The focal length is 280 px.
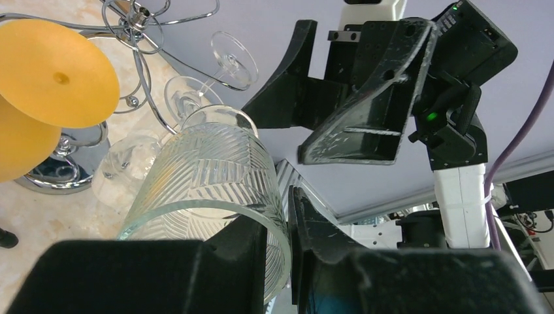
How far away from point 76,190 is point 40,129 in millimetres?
268

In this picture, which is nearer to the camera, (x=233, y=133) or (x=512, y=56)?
(x=233, y=133)

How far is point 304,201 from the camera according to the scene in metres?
0.120

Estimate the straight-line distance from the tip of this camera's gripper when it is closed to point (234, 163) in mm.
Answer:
40

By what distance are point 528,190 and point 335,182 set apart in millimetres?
511

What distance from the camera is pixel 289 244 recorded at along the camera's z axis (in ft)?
0.363

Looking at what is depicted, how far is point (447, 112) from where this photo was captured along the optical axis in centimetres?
28.5

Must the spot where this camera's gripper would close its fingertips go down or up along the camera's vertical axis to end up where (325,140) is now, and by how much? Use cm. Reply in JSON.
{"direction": "up", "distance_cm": 3.0}

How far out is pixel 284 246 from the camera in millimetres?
111

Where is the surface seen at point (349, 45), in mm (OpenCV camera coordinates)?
(60, -99, 249)

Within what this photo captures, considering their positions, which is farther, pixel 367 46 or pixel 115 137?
pixel 115 137

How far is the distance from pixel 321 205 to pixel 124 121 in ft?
2.062

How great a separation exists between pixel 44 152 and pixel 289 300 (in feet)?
2.010

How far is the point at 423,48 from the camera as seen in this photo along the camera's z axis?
0.610 ft

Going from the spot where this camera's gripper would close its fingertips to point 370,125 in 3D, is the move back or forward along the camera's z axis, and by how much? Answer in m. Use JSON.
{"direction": "forward", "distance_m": 0.055}

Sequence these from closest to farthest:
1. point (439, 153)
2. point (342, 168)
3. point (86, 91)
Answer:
point (86, 91)
point (439, 153)
point (342, 168)

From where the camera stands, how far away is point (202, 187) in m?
0.103

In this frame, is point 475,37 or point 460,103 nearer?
point 475,37

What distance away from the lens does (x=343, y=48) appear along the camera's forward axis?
25.5cm

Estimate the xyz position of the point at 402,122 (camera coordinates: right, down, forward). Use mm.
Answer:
(86, -25, 200)

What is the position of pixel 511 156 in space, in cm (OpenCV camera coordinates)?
(55.3, -0.1, 67.2)

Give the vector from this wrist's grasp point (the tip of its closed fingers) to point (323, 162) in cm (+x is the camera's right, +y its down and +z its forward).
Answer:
(2.8, -1.6, 4.1)

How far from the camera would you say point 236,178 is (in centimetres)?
11.2

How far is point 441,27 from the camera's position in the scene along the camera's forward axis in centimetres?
24.9

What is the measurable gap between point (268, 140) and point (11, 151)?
635 millimetres

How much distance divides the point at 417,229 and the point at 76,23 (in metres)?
0.764

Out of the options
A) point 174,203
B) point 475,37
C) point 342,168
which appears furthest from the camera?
point 342,168
